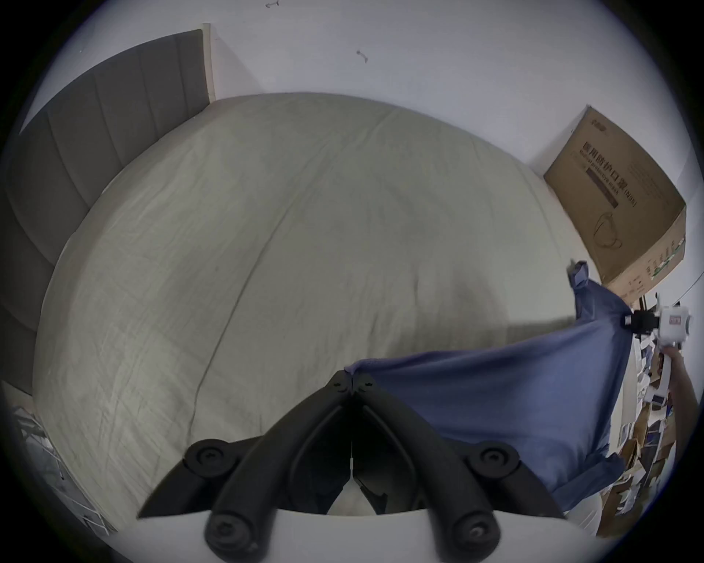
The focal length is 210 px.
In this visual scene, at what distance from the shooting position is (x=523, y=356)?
0.564 ft

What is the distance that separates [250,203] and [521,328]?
14.45 inches

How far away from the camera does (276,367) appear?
0.147 m

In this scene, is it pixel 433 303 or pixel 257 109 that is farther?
pixel 257 109

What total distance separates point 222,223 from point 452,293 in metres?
0.267

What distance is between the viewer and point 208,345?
0.144 m

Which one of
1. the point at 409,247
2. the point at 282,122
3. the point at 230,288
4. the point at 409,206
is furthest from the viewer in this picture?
the point at 282,122

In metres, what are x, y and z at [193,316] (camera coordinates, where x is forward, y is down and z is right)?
(0.152, 0.031, -0.144)

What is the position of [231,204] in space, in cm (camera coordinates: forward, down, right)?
(21.8, -9.7, -15.0)

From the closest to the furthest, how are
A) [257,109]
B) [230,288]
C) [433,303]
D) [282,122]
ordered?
[230,288]
[433,303]
[282,122]
[257,109]

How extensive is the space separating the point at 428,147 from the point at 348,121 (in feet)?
0.633

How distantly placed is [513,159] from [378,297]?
0.873m

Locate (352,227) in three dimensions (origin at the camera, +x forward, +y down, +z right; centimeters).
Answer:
(22.4, -6.1, 0.0)

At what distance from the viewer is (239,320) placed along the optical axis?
6.26 inches

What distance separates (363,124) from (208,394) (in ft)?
1.767

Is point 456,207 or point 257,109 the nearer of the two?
point 456,207

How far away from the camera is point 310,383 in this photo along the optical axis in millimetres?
146

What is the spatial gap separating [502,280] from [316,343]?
0.240 m

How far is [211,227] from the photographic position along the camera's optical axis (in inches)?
7.81

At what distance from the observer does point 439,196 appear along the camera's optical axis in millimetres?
284

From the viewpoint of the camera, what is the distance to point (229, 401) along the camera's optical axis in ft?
0.416

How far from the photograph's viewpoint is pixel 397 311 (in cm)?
18.6

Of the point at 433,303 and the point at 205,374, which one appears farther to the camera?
the point at 433,303
